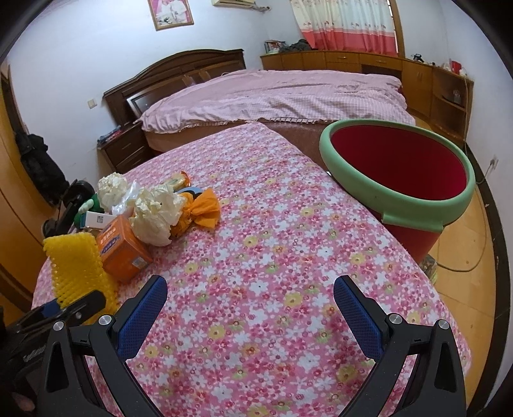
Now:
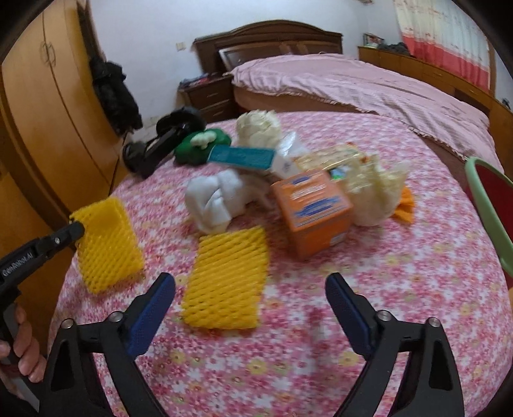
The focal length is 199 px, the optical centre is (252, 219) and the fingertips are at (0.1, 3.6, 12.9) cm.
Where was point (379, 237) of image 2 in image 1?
[183, 250]
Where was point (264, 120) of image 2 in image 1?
[107, 184]
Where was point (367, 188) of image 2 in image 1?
[137, 220]
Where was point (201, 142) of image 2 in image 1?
[83, 210]
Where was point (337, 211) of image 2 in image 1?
[116, 245]
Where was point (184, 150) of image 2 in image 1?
[77, 218]
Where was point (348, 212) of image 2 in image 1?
[125, 243]
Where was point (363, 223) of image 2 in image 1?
[160, 244]
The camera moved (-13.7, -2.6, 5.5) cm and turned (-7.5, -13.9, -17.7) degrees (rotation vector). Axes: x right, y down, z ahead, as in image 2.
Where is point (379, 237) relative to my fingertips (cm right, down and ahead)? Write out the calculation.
Same point in image 1: (183, 250)
Lens distortion: too large to triangulate
Depth by eye ≈ 14.8 cm
Right of the camera ≈ 11.2 cm
Down from the camera ≈ 1.5 cm
Offset = (right, down, depth) - fingertips = (11.2, 1.5, 14.8) - (0.1, 3.6, 12.9) = (11.1, -2.1, 1.9) cm
Would closing now pinch that exact spot? no
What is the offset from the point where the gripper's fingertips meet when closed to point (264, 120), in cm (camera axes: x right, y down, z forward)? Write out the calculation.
Same point in image 1: (107, 184)
Lens distortion: too large to triangulate
Depth by eye ≈ 21.0 cm
Right of the camera ≈ 1.5 cm
Down from the camera ≈ -11.5 cm
Offset = (right, down, depth) - fingertips = (1.5, -11.5, 21.0) - (0.1, 3.6, 12.9) = (1.4, -15.1, 8.1) cm
Would closing now pinch that exact spot? no
